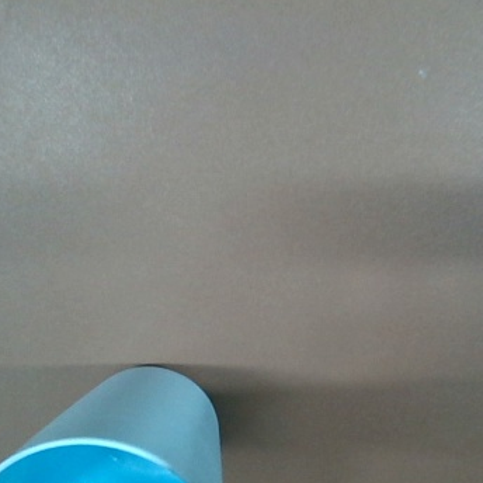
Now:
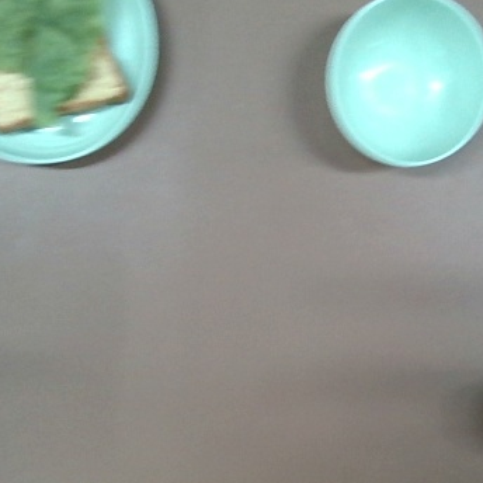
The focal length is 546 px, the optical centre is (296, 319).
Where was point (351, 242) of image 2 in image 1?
[434, 129]
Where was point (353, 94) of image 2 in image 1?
out of view
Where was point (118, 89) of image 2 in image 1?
out of view
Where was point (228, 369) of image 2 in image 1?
hidden
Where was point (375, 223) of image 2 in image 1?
out of view
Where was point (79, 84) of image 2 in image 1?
out of view
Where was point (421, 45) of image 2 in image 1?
out of view
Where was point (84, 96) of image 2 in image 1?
out of view
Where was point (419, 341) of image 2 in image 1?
out of view
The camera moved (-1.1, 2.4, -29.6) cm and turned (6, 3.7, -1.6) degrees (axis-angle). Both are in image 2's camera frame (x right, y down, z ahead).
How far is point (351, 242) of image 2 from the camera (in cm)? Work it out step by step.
Match in image 1: (434, 129)
Lens distortion: small
Without the rotation = (434, 129) rotated by (-6, -3.7, 1.6) degrees = (398, 196)
Disparity in x = 398 - 351 = 47 px
Pixels from centre = 398 - 296 = 102 px
Depth = (focal length · move right - pixels from centre · move ahead) / disparity = (546 · (-1.1) - 102 · (-29.6)) / 47 = (-600.6 - (-3019.2)) / 47 = 2418.6 / 47 = 51.5 cm
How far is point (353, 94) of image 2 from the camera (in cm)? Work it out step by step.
Match in image 1: out of view, so can't triangulate
Depth ≈ 47.2 cm
